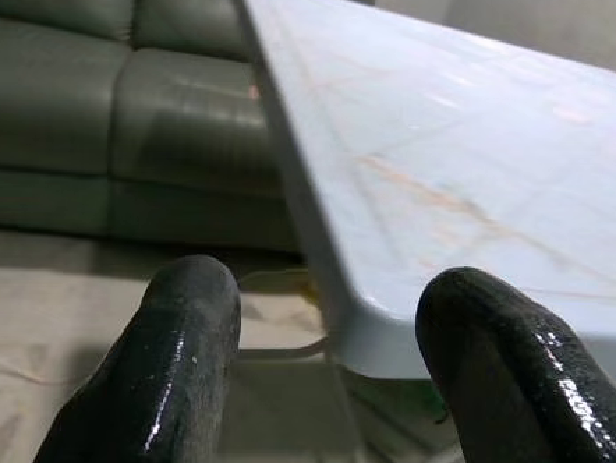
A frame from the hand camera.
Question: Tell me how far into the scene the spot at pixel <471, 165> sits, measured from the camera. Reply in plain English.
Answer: In camera coordinates, the spot at pixel <471, 165> has a depth of 0.465 m.

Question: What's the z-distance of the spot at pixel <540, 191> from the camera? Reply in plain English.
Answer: The spot at pixel <540, 191> has a depth from the camera of 0.458 m.

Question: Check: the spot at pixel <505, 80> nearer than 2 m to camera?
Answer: Yep.

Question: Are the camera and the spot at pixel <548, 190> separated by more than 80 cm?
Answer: Nope.

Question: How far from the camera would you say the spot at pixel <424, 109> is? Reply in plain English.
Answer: From the lens, the spot at pixel <424, 109> is about 0.558 m away.

